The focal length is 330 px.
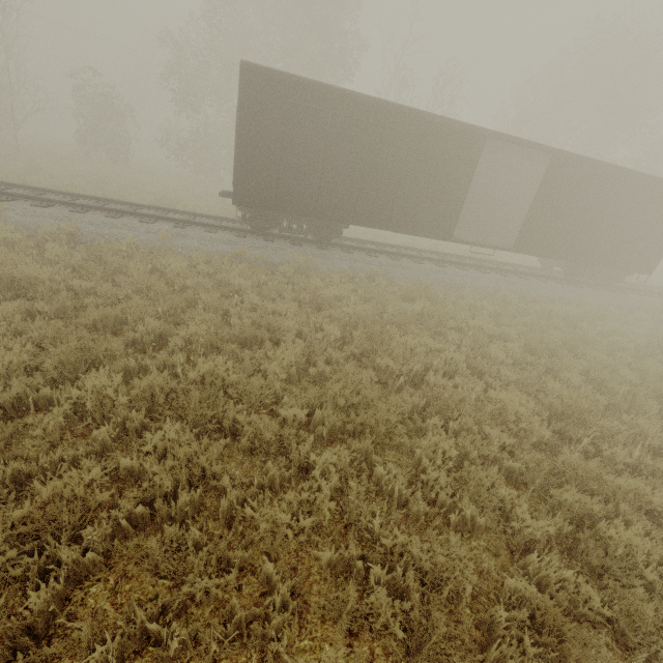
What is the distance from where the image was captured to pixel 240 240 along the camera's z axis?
11336mm

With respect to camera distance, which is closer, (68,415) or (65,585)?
(65,585)

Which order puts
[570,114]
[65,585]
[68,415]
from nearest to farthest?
[65,585], [68,415], [570,114]

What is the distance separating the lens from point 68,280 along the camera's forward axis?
675 centimetres

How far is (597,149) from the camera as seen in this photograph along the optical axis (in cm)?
2602

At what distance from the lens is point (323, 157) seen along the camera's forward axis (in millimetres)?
10305

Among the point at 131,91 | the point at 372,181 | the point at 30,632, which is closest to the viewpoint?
the point at 30,632

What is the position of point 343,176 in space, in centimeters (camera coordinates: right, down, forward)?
(38, -500, 1071)

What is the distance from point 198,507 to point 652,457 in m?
6.91

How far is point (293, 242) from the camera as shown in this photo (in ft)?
39.8

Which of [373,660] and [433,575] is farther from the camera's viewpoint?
[433,575]

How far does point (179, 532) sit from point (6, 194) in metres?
12.7

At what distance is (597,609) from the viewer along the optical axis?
123 inches

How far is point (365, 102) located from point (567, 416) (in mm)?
9732

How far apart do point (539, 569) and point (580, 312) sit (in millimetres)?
11432

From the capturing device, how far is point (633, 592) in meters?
3.11

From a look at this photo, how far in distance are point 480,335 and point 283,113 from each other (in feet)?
27.2

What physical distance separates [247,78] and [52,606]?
11.1 meters

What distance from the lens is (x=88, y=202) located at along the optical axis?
38.9 ft

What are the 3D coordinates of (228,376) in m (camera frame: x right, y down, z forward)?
(-1.65, 0.72, 5.29)

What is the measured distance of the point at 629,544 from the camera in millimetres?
3957
